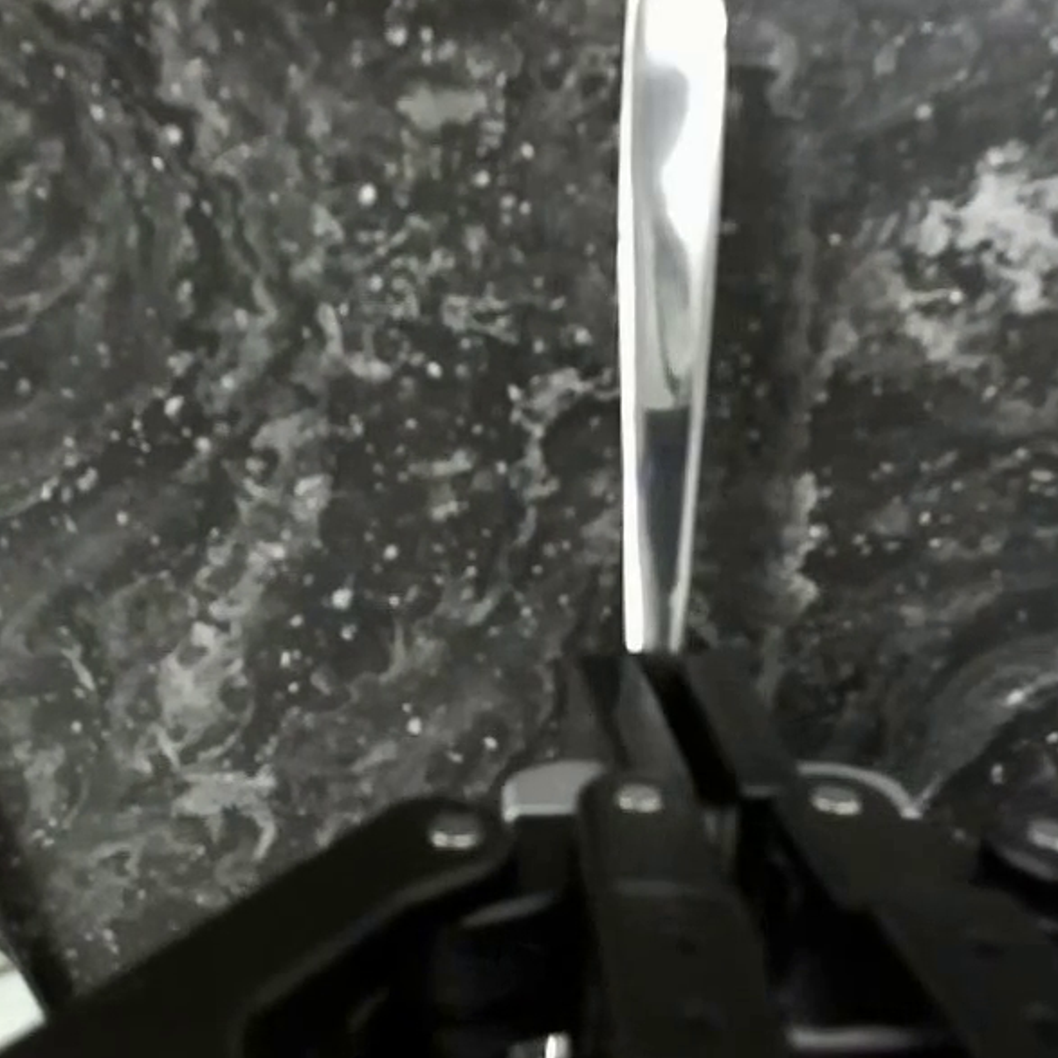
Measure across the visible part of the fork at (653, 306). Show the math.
Physical span ≈ 1.2 cm
Endpoints: (619, 305), (712, 309)
Span in pixels = sqrt((712 - 619)^2 + (309 - 305)^2) = 93 px
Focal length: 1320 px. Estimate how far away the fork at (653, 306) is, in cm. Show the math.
Distance from the camera = focal length * physical span / span in pixels = 1320 * 1.2 / 93 = 17.0 cm
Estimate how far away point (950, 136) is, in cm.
16.4
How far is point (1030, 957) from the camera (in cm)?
9.7
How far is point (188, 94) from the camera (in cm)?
17.2
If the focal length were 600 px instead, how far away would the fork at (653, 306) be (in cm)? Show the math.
Distance from the camera = focal length * physical span / span in pixels = 600 * 1.2 / 93 = 7.7 cm
